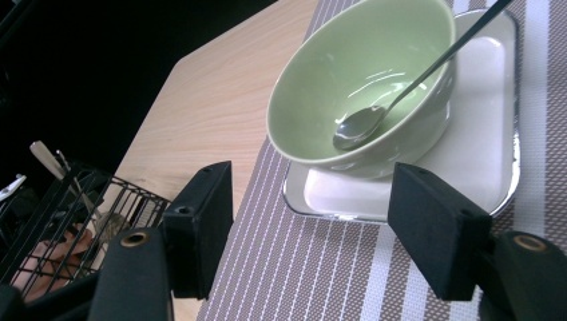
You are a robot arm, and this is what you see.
Question: Point to a bowl, then give the depth in cm. Not visible? Then just say "skip".
Answer: (361, 80), 22.2 centimetres

Question: What's the z-distance of pixel (154, 232) from the camera?
Answer: 6.8 centimetres

